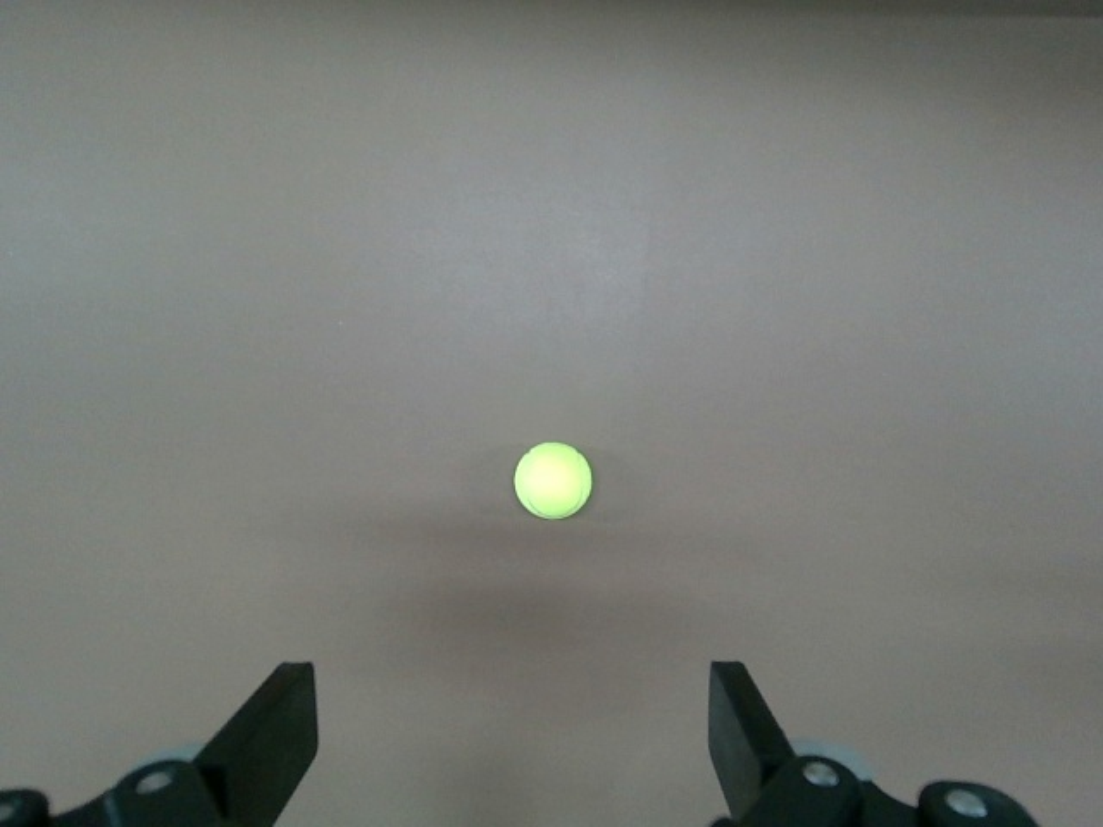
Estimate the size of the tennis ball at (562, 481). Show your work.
True span ≈ 6.6 cm
Edges: (514, 481), (592, 481)
Span in pixels = 592 − 514 = 78 px
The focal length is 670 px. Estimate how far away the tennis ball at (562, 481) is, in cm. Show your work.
Depth = focal length × true span / span in pixels = 670 × 6.6 / 78 = 56.7 cm
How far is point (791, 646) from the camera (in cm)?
61.6
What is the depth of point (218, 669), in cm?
63.0
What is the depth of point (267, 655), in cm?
62.8
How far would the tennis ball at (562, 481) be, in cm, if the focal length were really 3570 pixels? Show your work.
Depth = focal length × true span / span in pixels = 3570 × 6.6 / 78 = 302.1 cm
